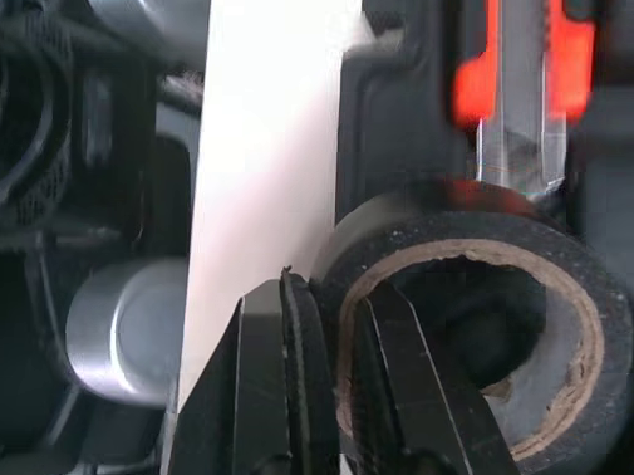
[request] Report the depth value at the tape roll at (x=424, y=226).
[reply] 7.9 cm
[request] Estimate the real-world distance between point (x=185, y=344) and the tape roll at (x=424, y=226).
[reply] 8.9 cm
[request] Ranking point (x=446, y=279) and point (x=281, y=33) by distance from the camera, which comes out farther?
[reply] Point (x=281, y=33)
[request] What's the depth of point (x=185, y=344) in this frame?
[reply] 14.1 cm
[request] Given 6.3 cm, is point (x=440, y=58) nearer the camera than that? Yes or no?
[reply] No
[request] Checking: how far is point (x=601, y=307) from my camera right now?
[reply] 8.2 cm
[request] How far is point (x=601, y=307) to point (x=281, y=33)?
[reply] 10.9 cm
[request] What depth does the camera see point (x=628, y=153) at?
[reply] 10.3 cm
